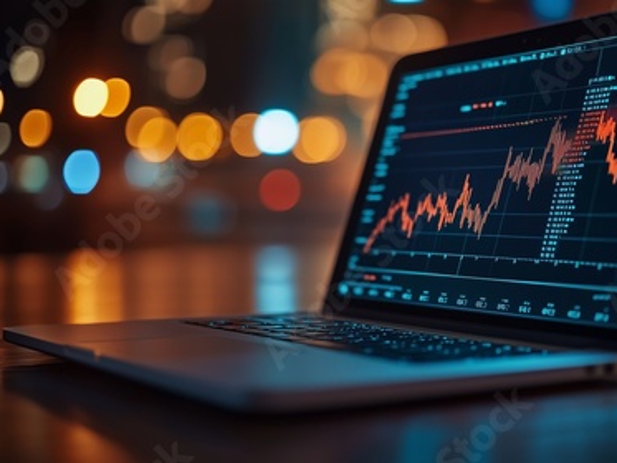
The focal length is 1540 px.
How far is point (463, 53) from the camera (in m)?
1.193
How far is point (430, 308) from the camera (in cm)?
111.4
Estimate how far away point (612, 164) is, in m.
1.014
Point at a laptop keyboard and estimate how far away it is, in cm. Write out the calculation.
Position in the image: (368, 338)
Endpoints: (186, 321), (546, 351)
Apparent size = sqrt((546 - 186)^2 + (351 - 321)^2) = 361 px
True size ≈ 23.3 cm
Depth = focal length * true size / apparent size = 1540 * 23.3 / 361 = 99.4 cm
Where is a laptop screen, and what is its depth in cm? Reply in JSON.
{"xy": [526, 181], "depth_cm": 107.9}
